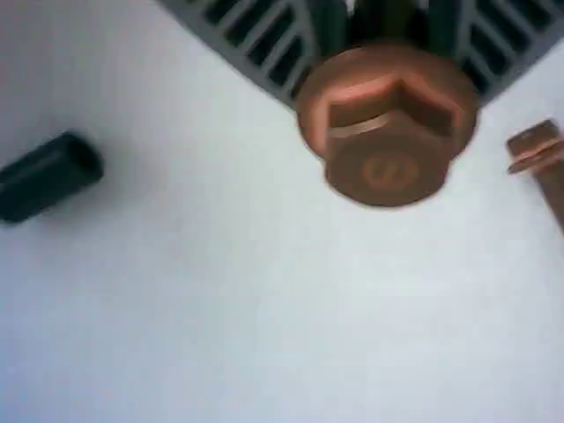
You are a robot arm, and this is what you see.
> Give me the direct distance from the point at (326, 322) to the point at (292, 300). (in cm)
About 2.7 cm.
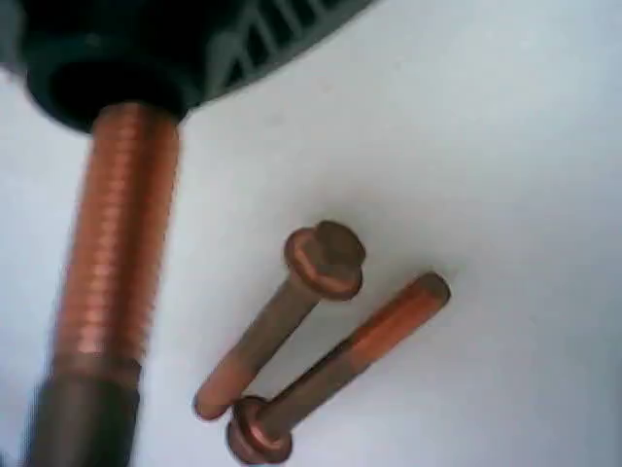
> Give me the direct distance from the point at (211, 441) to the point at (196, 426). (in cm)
About 0.9 cm.
